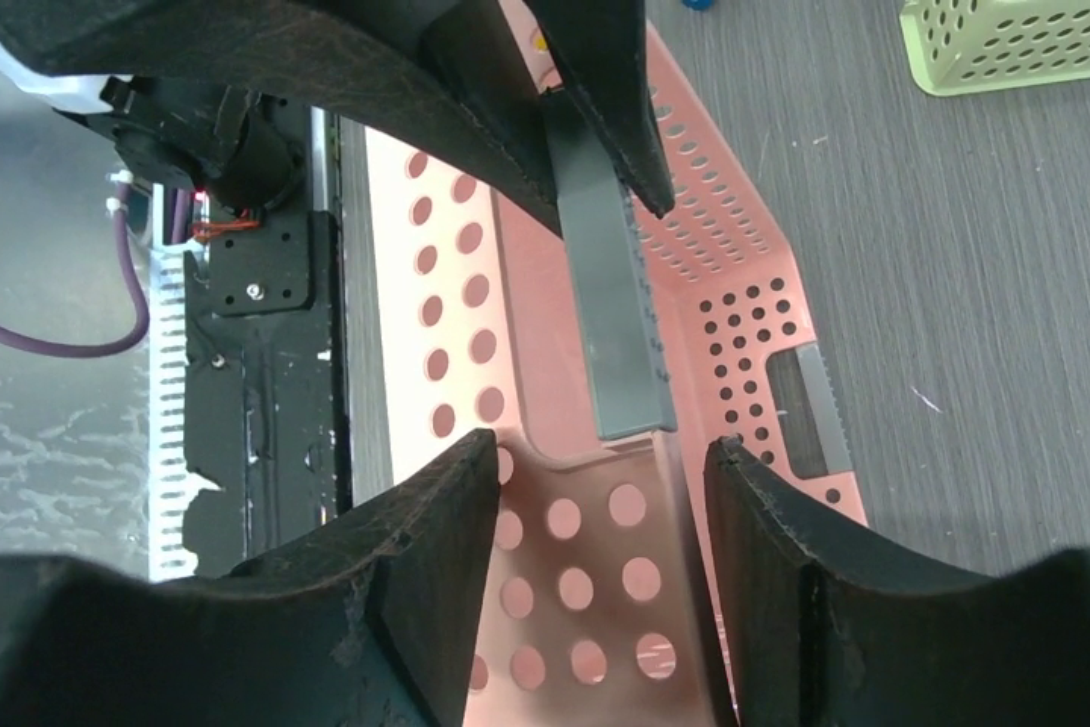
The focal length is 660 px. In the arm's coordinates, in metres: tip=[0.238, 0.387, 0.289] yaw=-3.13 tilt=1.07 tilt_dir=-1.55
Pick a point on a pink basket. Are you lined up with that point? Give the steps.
Pink basket: pixel (600, 650)
Where the gripper would land if lowered straight down: (599, 450)
Gap right in the image ≈ 0.001 m
Gap up in the image ≈ -0.041 m
Image right, in the arm's axes = (cos(yaw), sin(yaw)) = (cos(-3.13), sin(-3.13)) = (-1.000, -0.012)
Image up, in the arm's axes = (-sin(yaw), cos(yaw)) = (0.012, -1.000)
Move = gap right × image right + gap up × image up = 0.001 × (-1.000, -0.012) + (-0.041) × (0.012, -1.000) = (-0.001, 0.041) m
Target = tip + move = (0.238, 0.387) + (-0.001, 0.041) = (0.237, 0.428) m
Length of the move = √((-0.001)² + 0.041²) = 0.041 m
Lined up (within 0.02 m)? 0.041 ≥ 0.02, so no
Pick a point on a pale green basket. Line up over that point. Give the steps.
Pale green basket: pixel (983, 44)
Where the gripper would land if lowered straight down: (599, 450)
Gap right in the image ≈ 0.229 m
Gap up in the image ≈ 0.263 m
Image right, in the arm's axes = (cos(yaw), sin(yaw)) = (cos(-3.13), sin(-3.13)) = (-1.000, -0.012)
Image up, in the arm's axes = (-sin(yaw), cos(yaw)) = (0.012, -1.000)
Move = gap right × image right + gap up × image up = 0.229 × (-1.000, -0.012) + 0.263 × (0.012, -1.000) = (-0.226, -0.266) m
Target = tip + move = (0.238, 0.387) + (-0.226, -0.266) = (0.012, 0.121) m
Length of the move = √((-0.226)² + (-0.266)²) = 0.349 m
Already lined up (within 0.02 m)? 0.349 ≥ 0.02, so no
